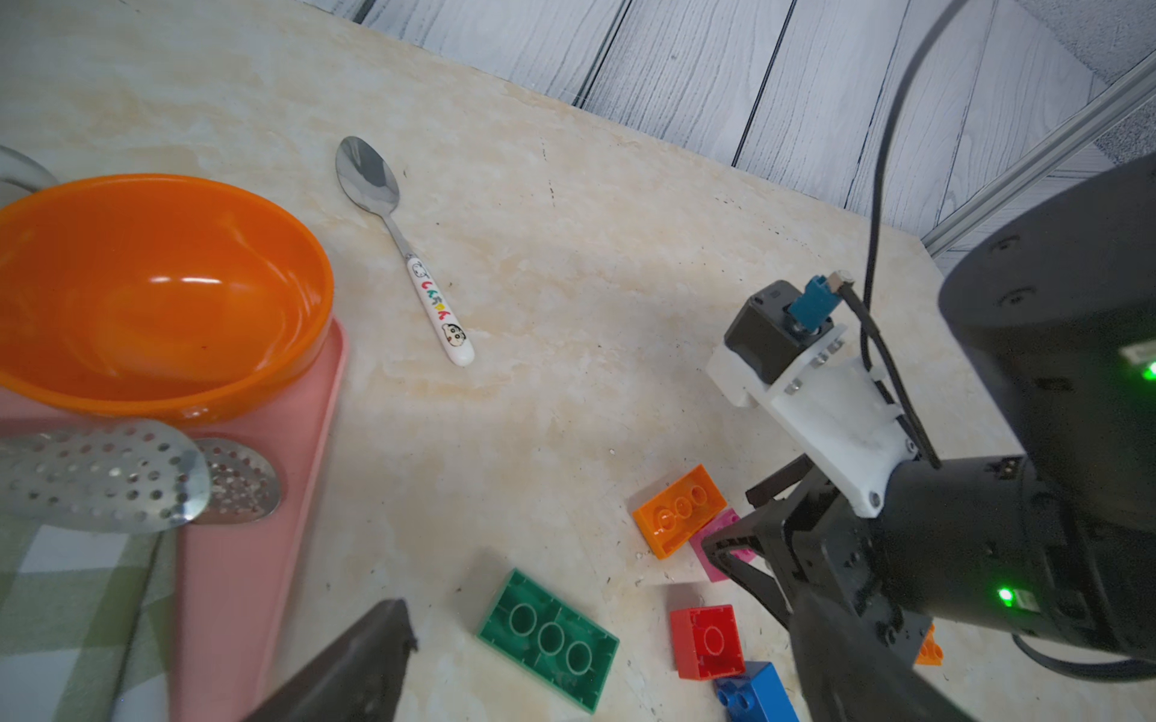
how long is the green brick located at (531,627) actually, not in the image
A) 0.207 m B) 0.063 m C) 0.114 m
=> B
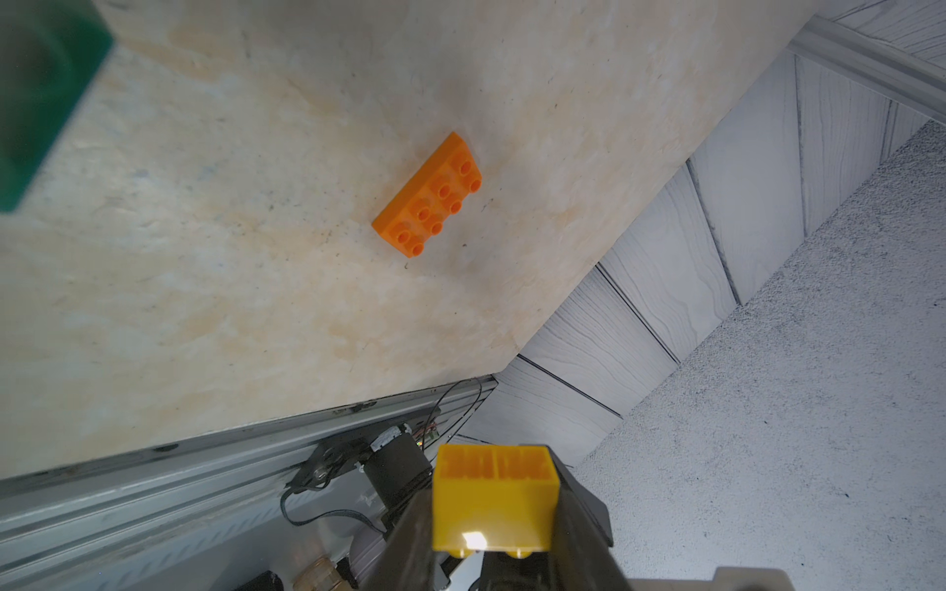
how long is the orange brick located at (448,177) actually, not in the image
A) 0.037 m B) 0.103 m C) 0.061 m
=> C
